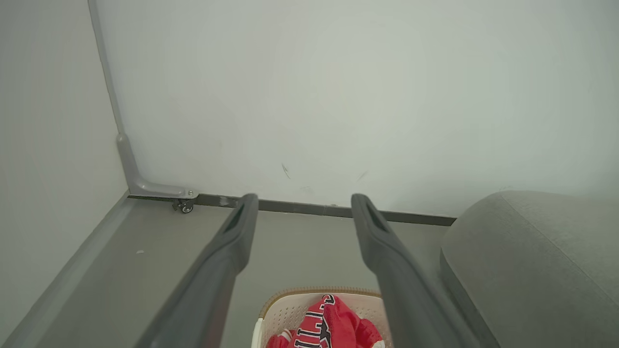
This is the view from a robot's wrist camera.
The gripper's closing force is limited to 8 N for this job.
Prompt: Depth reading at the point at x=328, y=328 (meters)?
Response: approx. 0.434 metres

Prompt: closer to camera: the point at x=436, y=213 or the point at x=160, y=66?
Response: the point at x=160, y=66

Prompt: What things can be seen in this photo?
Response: A basket with red fabric in it, a grey rounded piece of furniture, a grey metal leg with a caster, a floor, white walls and two gripper fingers.

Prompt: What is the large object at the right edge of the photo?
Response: A grey, rounded piece of furniture, perhaps a sofa

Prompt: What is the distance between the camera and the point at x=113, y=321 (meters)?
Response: approx. 0.483 metres

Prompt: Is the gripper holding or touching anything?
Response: No, nothing.

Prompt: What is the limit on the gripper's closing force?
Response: 8 N

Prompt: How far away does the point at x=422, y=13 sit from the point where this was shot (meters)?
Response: approx. 0.567 metres

